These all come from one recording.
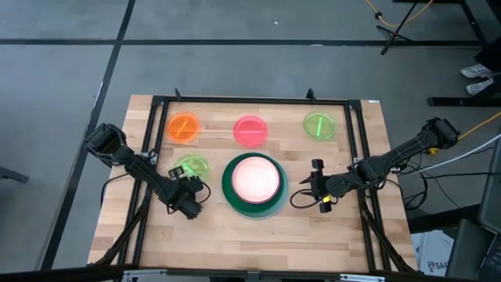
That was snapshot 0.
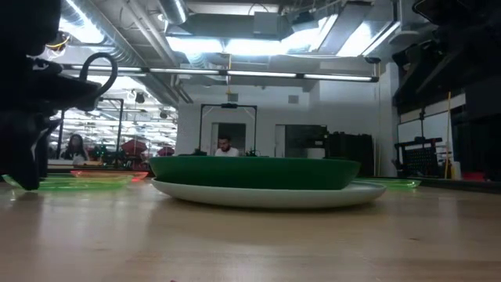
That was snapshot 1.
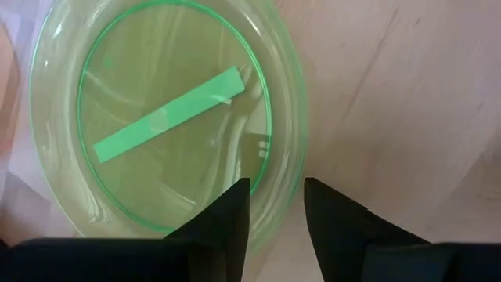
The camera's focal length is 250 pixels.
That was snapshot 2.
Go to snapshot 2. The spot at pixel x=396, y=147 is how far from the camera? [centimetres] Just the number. 10.6
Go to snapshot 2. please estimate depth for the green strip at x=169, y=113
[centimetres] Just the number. 13.7
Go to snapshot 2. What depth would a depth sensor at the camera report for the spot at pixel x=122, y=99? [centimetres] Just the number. 14.5
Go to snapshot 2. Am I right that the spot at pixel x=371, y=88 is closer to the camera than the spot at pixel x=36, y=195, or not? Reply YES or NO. YES.
